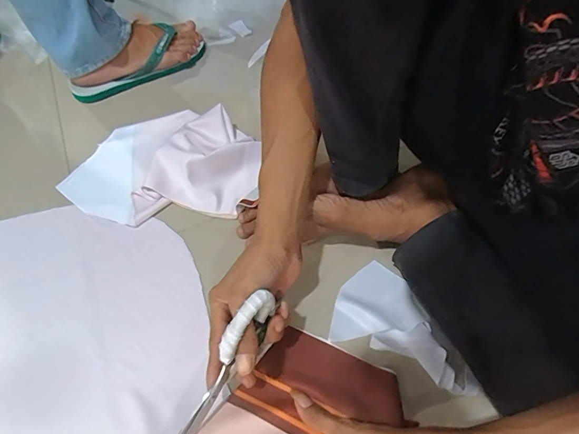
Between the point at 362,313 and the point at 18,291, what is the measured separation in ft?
1.329

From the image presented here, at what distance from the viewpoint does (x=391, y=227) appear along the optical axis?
437mm

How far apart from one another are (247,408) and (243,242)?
0.637 ft

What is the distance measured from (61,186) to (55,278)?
0.502 feet

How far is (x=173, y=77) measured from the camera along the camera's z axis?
713 mm

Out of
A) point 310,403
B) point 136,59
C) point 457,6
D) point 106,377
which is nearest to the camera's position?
point 457,6

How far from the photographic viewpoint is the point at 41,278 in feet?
1.535

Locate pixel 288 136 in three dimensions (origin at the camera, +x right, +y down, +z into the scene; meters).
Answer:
(-0.001, -0.082, 0.387)

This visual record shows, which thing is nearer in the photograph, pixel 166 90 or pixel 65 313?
pixel 65 313

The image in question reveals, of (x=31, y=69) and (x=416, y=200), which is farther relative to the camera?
(x=31, y=69)

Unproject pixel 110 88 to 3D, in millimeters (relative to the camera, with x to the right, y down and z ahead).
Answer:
(-313, -226, 670)

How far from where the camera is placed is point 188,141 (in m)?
0.551

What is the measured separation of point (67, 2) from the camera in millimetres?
574

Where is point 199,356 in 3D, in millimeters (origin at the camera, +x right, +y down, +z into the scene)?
(-96, 149, 408)

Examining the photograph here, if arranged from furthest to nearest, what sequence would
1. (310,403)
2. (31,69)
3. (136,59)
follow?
1. (31,69)
2. (136,59)
3. (310,403)

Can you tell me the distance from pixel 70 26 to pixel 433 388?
0.714 metres

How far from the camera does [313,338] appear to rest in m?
0.414

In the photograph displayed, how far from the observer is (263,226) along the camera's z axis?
36.5cm

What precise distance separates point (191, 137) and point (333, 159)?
0.842ft

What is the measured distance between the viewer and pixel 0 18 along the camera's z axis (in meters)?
0.830

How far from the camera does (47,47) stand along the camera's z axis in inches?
24.55

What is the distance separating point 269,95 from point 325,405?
1.038 feet
